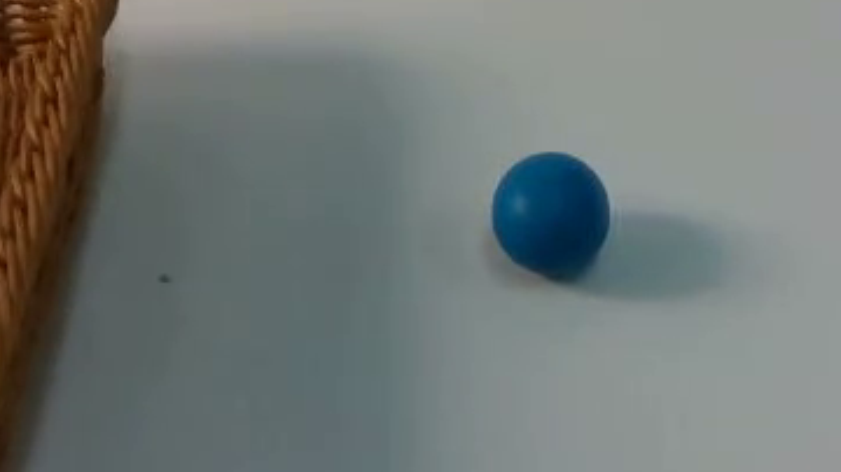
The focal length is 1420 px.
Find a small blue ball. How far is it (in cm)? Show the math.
Position in the image: (550, 209)
Edge pixels: (525, 270), (576, 157)
Size in the image = √((576 - 525)² + (270 - 157)²) = 124 px
True size ≈ 4.3 cm
Distance from the camera = focal length · true size / size in the image = 1420 · 4.3 / 124 = 49.2 cm
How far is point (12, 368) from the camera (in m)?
0.459
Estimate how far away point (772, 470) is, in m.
0.461
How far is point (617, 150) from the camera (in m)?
0.562
